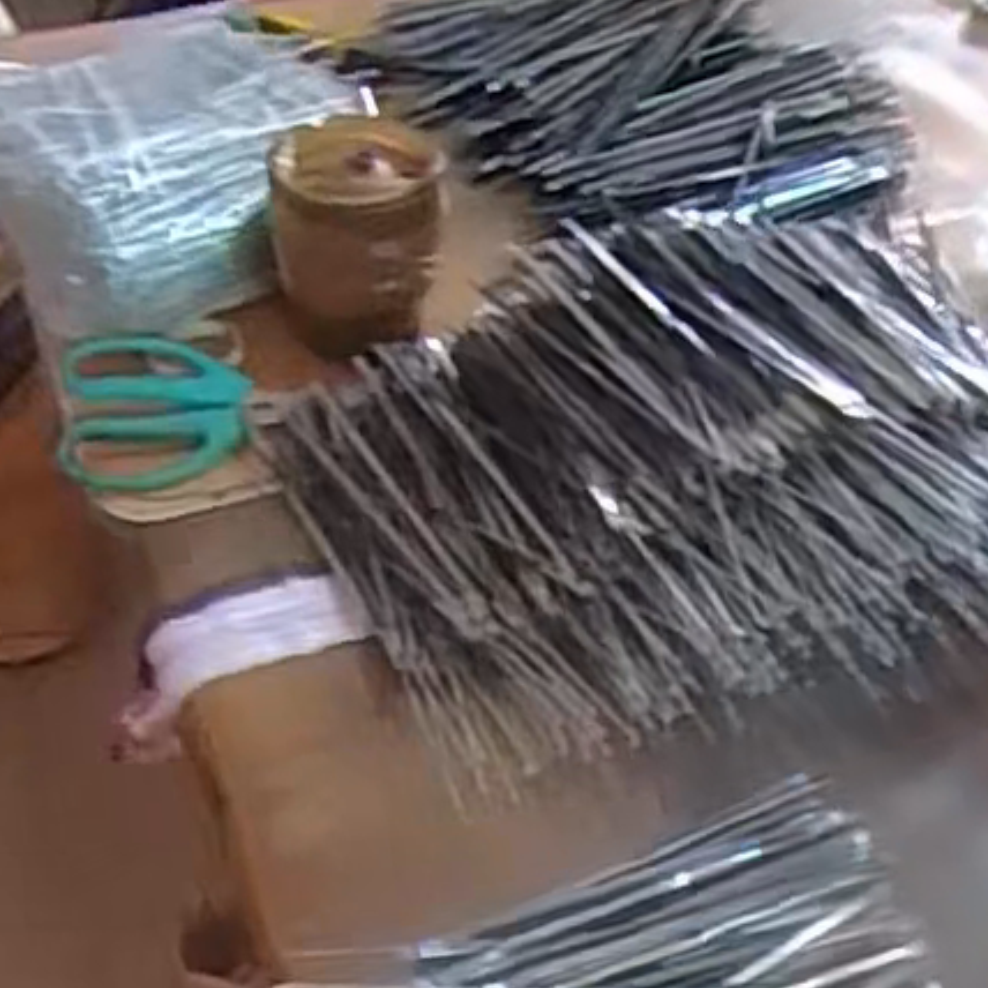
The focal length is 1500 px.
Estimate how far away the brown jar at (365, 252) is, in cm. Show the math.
Opposite edges: (349, 117), (349, 357)
True size ≈ 12.3 cm
Apparent size = 357 − 117 = 240 px
Depth = focal length × true size ÷ apparent size = 1500 × 12.3 ÷ 240 = 76.9 cm
